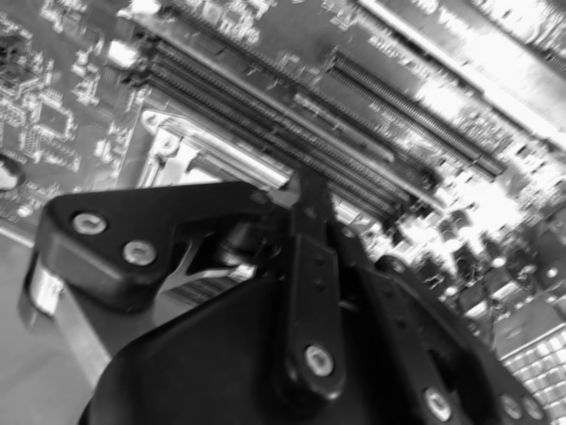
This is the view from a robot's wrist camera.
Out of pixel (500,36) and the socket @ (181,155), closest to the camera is pixel (500,36).
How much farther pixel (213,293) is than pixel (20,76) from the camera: 66 mm.
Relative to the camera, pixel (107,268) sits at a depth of 68 mm.
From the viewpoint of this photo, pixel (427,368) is 75 mm away.
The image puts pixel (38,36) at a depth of 155 mm.
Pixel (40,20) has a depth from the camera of 151 mm.
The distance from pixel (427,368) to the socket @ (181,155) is 138 mm.
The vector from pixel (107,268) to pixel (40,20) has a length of 143 mm.
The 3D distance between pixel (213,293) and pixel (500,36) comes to 198 mm.
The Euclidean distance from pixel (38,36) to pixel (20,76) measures 20 mm.
